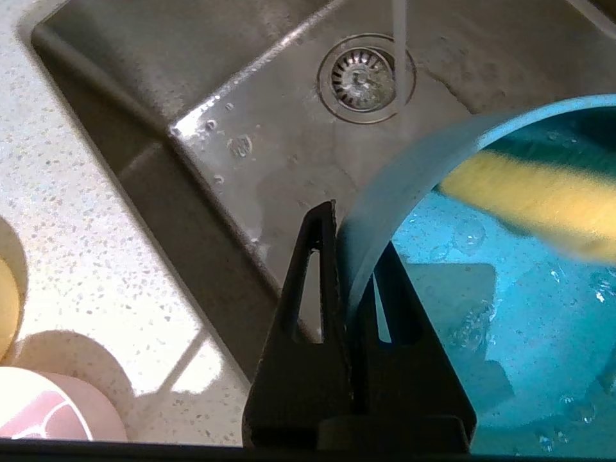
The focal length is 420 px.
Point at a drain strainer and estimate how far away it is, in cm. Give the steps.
Location: (355, 74)
Edges: (317, 81), (394, 77)
Size in pixels = √((394 − 317)² + (81 − 77)²) = 77 px
Actual size ≈ 8.5 cm
Depth = focal length × actual size / size in pixels = 420 × 8.5 / 77 = 46.4 cm
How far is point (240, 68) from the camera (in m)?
0.472
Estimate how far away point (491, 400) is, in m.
0.146
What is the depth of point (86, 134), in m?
0.285
